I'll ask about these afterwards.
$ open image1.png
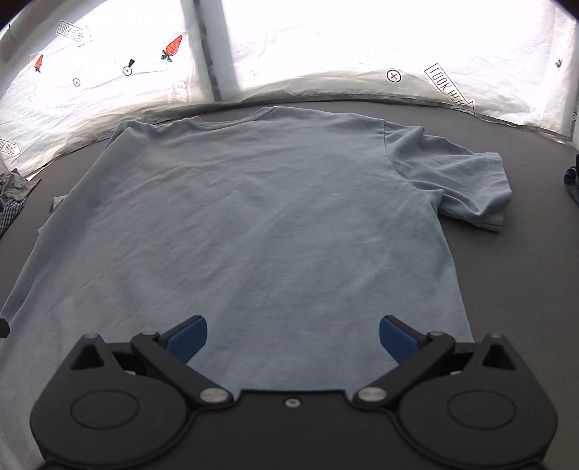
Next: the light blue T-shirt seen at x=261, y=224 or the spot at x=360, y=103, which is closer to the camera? The light blue T-shirt seen at x=261, y=224.
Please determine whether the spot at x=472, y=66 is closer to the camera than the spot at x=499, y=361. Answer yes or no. No.
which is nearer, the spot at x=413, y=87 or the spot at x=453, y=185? The spot at x=453, y=185.
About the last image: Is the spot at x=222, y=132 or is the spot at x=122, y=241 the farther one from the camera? The spot at x=222, y=132.
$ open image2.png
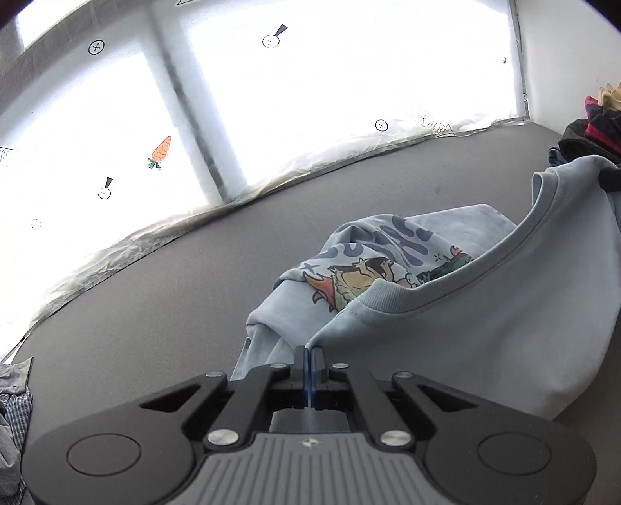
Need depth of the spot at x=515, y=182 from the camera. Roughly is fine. 425 mm.
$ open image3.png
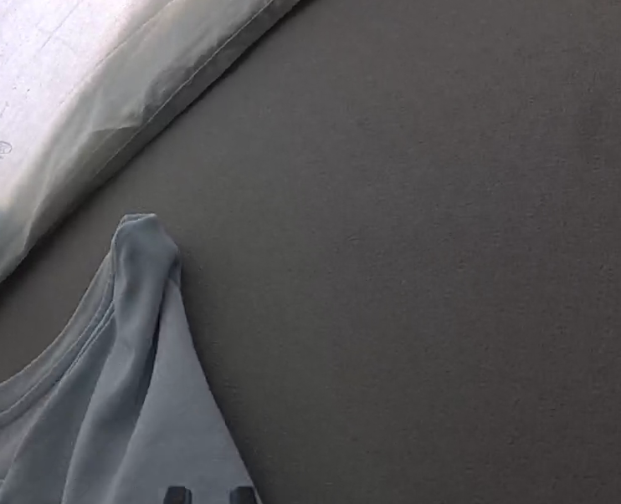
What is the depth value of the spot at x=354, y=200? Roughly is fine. 233 mm.
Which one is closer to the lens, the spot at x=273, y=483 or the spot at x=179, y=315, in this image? The spot at x=273, y=483.
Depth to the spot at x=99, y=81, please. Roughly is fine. 349 mm.
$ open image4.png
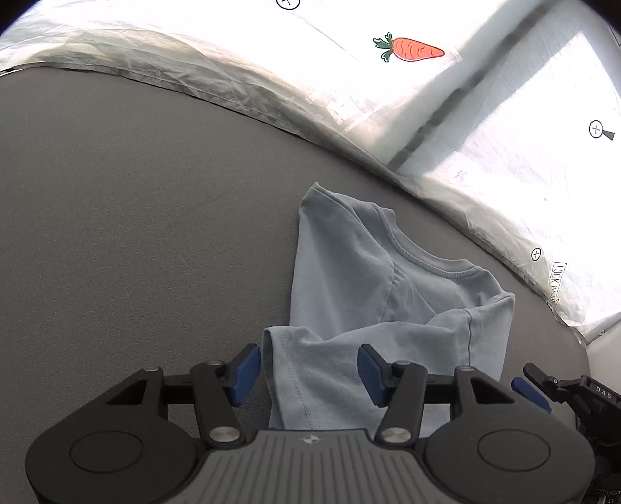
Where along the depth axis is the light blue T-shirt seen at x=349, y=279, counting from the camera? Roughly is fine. 223 mm.
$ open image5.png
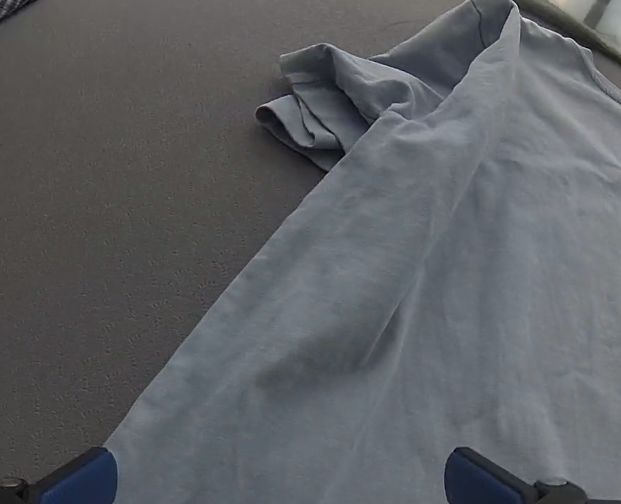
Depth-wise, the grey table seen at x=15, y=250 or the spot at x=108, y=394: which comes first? The spot at x=108, y=394.
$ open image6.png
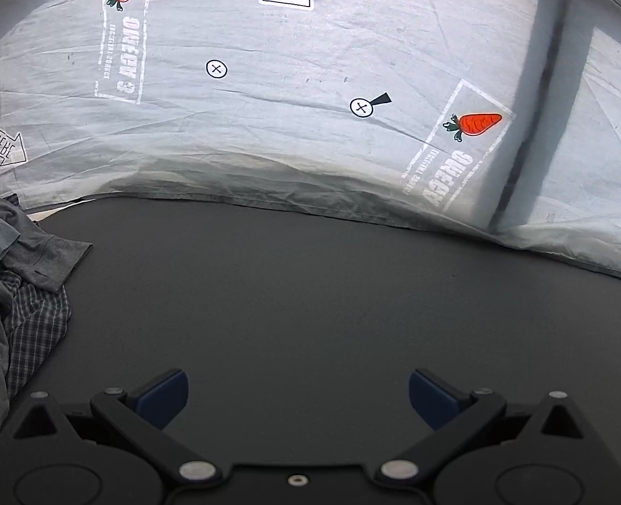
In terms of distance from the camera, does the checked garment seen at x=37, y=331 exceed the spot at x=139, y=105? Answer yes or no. No.
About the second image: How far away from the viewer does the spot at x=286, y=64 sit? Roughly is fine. 429 mm.
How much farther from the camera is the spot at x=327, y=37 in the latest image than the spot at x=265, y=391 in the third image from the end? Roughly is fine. 164 mm.
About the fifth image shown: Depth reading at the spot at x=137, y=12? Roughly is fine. 356 mm.
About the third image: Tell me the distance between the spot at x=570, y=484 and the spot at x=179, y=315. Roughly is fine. 157 mm.
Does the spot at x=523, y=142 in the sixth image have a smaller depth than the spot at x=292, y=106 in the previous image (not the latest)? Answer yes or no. No.
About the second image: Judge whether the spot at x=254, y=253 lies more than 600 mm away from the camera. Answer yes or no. No.
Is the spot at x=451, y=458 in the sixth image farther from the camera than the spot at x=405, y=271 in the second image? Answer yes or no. No.
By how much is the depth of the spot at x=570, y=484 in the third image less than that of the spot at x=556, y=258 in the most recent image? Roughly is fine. 302 mm.
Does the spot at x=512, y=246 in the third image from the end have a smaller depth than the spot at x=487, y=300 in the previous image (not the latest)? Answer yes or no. No.
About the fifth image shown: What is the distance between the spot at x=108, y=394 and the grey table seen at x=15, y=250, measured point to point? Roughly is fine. 96 mm.
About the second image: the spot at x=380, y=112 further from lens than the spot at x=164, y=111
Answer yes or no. Yes.
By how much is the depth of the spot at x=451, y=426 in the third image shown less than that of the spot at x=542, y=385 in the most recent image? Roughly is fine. 113 mm.
